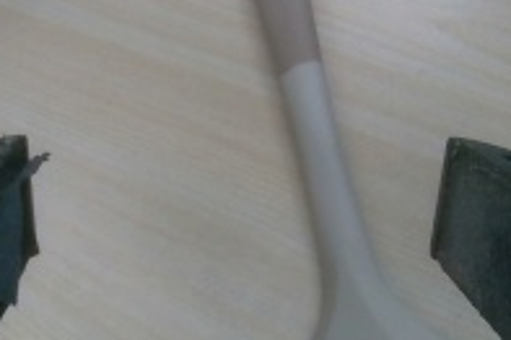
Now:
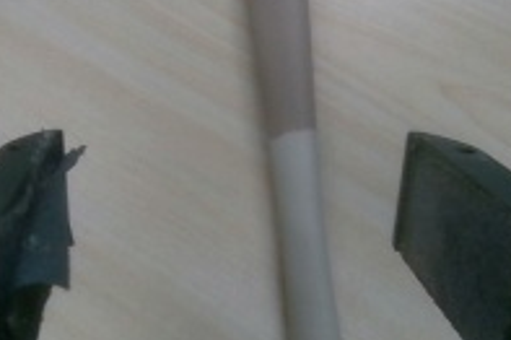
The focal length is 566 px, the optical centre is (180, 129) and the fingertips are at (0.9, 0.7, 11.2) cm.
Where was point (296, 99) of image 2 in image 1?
[299, 38]
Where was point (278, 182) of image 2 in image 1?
[292, 111]
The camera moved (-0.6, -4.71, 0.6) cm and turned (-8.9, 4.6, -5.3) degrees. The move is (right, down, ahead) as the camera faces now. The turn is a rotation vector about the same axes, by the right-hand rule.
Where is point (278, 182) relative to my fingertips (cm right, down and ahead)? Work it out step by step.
Match in image 1: (292, 111)
Lens distortion: small
Corrected for the turn = (292, 111) rotated by (8.9, -4.6, 5.3) degrees = (252, 31)
Shift in y = 31 - 182 = -151 px
Pixels from centre = 31 - 129 = -98 px
Depth = (focal length · move down - pixels from centre · move ahead) / shift = (566 · (-4.71) - (-98) · 0.6) / (-151) = (-2665.86 - (-58.8)) / (-151) = -2607.06 / (-151) = 17.3 cm
Right of the camera = (x - centre x) · depth / focal length = (278 - 180) · 17.3 / 566 = 3.0 cm
Down from the camera = (y - centre y) · depth / focal length = (182 - 129) · 17.3 / 566 = 1.6 cm
Offset = (right, down, depth) - fingertips = (3.0, 1.6, 17.3) - (0.9, 0.7, 11.2) = (2.1, 0.9, 6.1) cm
Between the fingers? no
